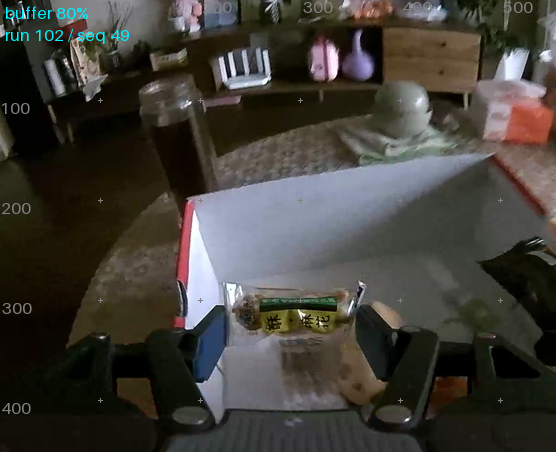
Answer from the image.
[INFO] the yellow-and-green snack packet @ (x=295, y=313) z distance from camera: 14.3 centimeters
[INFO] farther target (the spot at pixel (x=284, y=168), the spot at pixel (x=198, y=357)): The spot at pixel (x=284, y=168)
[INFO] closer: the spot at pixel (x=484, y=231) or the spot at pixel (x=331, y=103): The spot at pixel (x=484, y=231)
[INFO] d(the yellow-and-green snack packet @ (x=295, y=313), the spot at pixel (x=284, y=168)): 36.5 centimeters
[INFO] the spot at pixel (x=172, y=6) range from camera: 162.9 centimeters
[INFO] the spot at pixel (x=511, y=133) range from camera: 46.8 centimeters
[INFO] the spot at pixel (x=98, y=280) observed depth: 37.0 centimeters
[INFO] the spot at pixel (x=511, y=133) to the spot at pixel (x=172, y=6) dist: 188.2 centimeters
